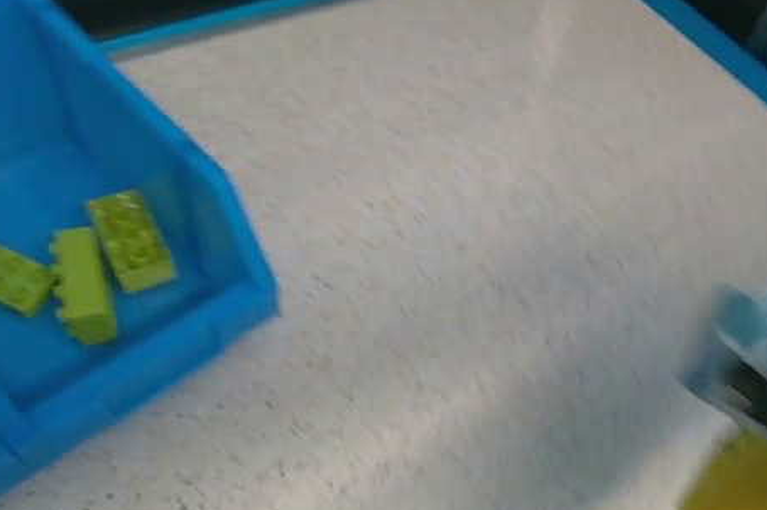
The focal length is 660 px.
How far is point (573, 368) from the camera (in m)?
0.46
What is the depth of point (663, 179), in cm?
57.5
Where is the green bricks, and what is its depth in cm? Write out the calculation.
Location: (71, 262)
Edge pixels: (70, 230), (92, 343)
Size in pixels = sqrt((92 - 70)**2 + (343 - 230)**2) = 115 px
True size ~ 7.0 cm
Distance from the camera = focal length * true size / size in pixels = 660 * 7.0 / 115 = 40.2 cm
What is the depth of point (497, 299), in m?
0.47
